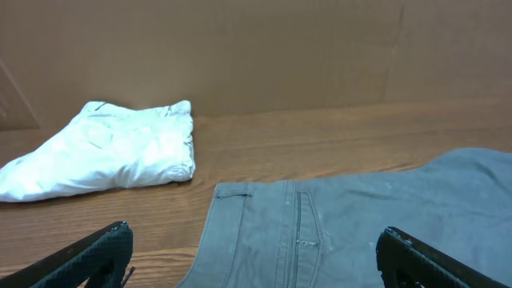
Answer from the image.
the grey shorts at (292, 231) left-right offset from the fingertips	right 43 mm
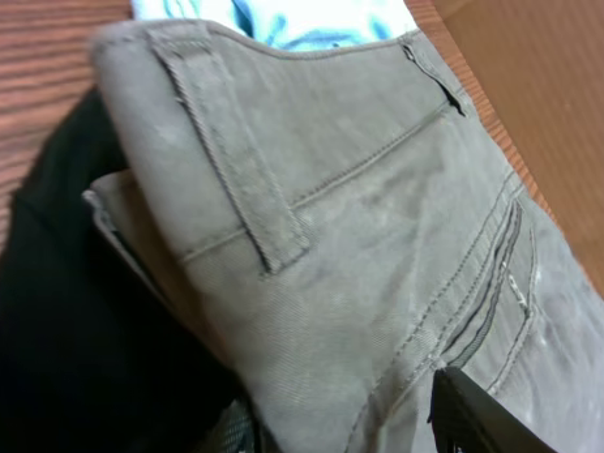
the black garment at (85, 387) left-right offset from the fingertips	left 65 mm
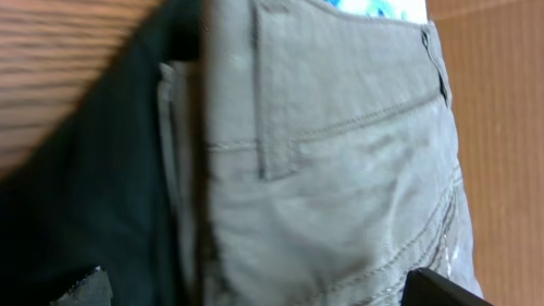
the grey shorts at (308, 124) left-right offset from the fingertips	right 15 mm
